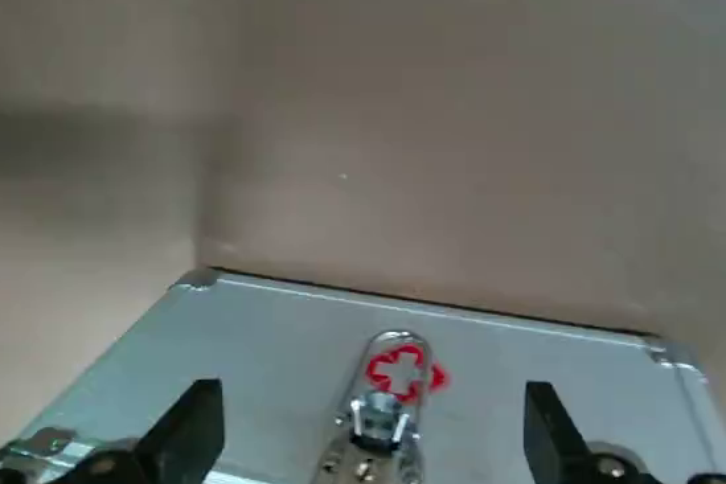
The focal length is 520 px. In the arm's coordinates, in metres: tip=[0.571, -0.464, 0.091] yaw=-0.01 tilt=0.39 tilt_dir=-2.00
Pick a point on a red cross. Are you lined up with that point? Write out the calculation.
Red cross: pixel (401, 374)
Spot straight below the gripper: (423, 238)
Gap right in the image ≈ 0.001 m
Gap up in the image ≈ -0.024 m
Image right, in the arm's axes = (cos(yaw), sin(yaw)) = (cos(-0.01), sin(-0.01)) = (1.000, -0.010)
Image up, in the arm's axes = (-sin(yaw), cos(yaw)) = (0.010, 1.000)
Move = gap right × image right + gap up × image up = 0.001 × (1.000, -0.010) + (-0.024) × (0.010, 1.000) = (0.001, -0.024) m
New position = tip + move = (0.571, -0.464) + (0.001, -0.024) = (0.572, -0.488) m
Distance to move = √(0.001² + (-0.024)²) = 0.024 m
Lined up (within 0.02 m)? 0.024 ≥ 0.02, so no
